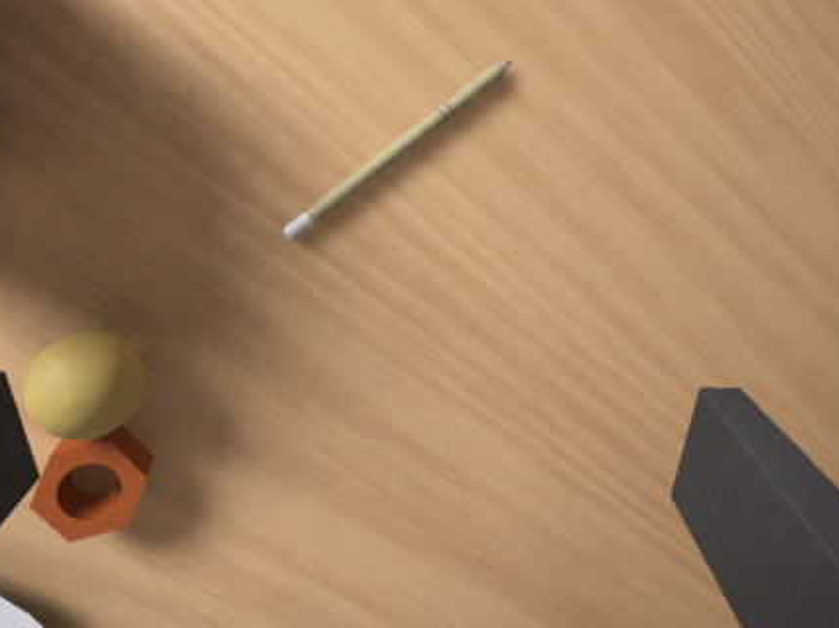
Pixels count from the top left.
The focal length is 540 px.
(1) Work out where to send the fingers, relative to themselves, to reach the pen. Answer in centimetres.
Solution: Right 0.1 cm, up 0.5 cm, forward 19.0 cm.
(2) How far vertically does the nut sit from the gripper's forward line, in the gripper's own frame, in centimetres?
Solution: Down 12.9 cm.
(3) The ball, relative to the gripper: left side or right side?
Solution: Left.
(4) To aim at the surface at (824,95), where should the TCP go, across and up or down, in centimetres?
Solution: Right 27.3 cm, up 1.9 cm.
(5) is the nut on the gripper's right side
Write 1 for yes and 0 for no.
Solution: 0
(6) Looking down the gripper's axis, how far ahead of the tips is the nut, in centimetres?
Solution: About 9.6 cm.
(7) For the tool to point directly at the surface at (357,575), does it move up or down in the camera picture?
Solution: Down.
